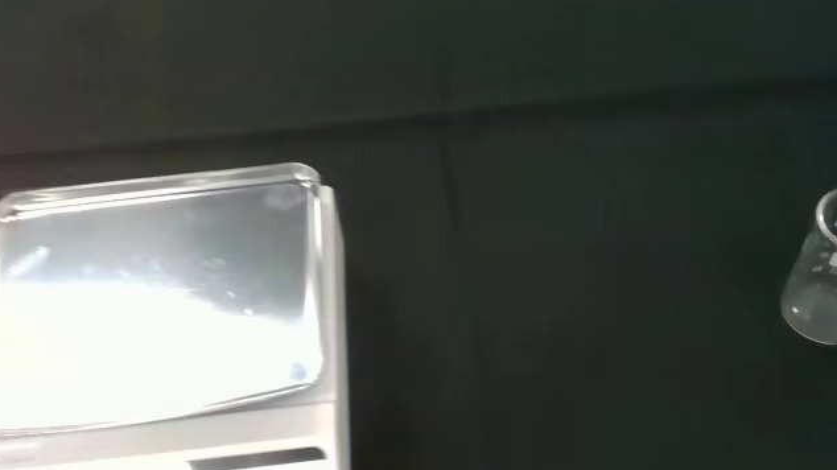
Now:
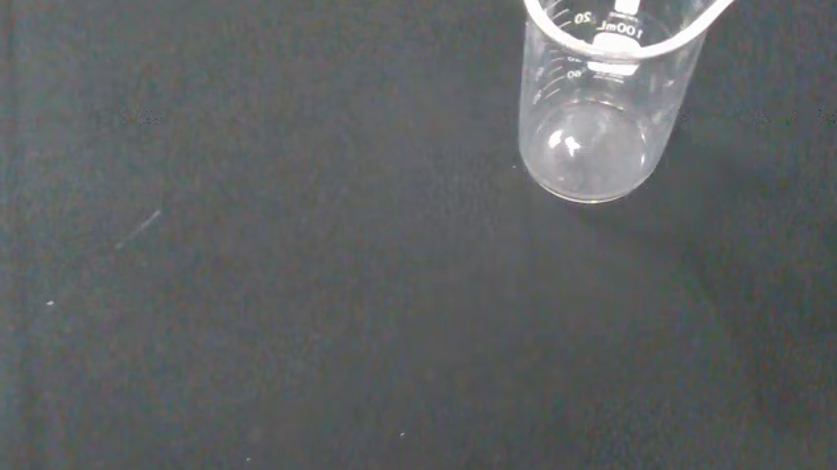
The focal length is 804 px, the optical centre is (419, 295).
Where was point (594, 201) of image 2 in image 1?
[829, 343]
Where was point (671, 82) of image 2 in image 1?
out of view
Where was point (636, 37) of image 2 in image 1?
out of view
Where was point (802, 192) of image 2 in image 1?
out of view
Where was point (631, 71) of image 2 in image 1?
out of view
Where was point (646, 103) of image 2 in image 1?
out of view
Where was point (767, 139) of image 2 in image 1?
out of view
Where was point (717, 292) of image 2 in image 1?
out of view
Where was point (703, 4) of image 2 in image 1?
out of view
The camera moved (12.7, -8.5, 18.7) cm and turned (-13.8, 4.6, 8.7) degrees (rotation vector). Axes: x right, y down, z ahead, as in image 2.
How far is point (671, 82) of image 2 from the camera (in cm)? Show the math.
In image 1: out of view, so can't triangulate
Depth by eye ≈ 23.4 cm
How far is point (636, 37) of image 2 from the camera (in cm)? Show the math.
In image 1: out of view, so can't triangulate
Depth by eye ≈ 25.9 cm
